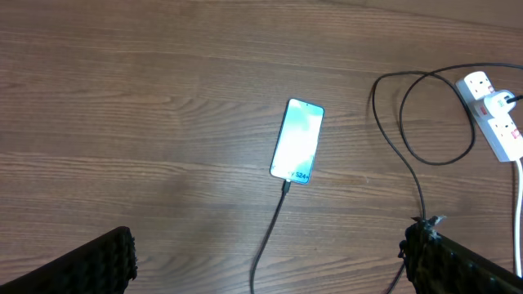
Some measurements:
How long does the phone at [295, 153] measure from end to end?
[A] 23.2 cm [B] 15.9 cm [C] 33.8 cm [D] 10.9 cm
[B]
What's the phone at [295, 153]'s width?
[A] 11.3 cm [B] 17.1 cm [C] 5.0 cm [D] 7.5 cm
[D]
